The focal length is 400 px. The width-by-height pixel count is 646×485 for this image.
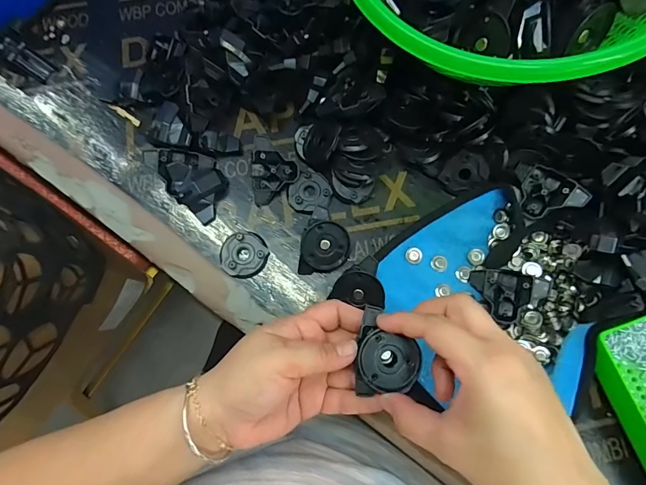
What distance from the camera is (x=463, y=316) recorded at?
0.828ft

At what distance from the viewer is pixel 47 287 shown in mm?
416

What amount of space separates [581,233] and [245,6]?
36.0 centimetres

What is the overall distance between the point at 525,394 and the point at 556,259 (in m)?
0.178

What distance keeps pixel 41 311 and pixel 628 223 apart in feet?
1.808

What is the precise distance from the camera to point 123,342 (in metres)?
0.731

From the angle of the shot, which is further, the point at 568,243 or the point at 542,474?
the point at 568,243

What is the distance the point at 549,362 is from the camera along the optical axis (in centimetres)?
33.0

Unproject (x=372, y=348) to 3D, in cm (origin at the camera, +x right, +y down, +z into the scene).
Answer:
(3.4, 7.3, 27.7)

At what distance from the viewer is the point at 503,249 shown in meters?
0.353

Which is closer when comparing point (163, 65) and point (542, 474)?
point (542, 474)

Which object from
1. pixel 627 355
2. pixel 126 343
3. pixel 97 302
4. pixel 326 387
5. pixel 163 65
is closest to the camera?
pixel 326 387

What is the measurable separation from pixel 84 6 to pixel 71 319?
34.3 centimetres

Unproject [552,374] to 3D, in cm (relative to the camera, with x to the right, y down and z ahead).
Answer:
(18.5, 10.6, 32.4)

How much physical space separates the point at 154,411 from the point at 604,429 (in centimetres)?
35.0

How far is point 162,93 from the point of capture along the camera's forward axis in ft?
1.211

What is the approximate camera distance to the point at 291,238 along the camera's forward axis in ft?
1.209

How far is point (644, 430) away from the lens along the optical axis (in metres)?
0.300

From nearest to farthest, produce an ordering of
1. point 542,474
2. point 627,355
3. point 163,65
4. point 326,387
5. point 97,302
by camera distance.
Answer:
point 542,474, point 326,387, point 627,355, point 163,65, point 97,302

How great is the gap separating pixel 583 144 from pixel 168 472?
407 millimetres

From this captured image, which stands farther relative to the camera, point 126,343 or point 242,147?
point 126,343

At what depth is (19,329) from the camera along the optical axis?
0.399 m

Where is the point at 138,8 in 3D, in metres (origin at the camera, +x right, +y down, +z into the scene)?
(-0.194, -0.246, 0.423)
